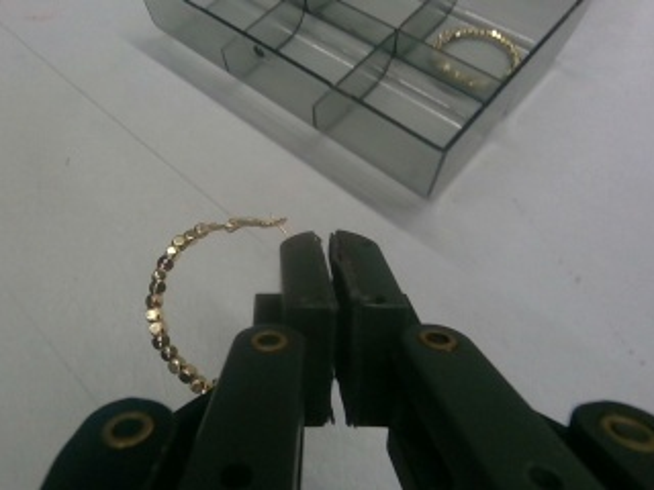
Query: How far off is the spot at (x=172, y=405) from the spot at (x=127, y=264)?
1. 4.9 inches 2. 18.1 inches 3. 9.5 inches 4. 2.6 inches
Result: 4
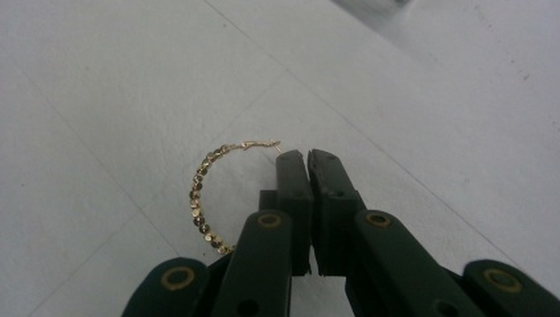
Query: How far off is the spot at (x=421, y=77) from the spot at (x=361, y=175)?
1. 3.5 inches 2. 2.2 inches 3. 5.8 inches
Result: 2
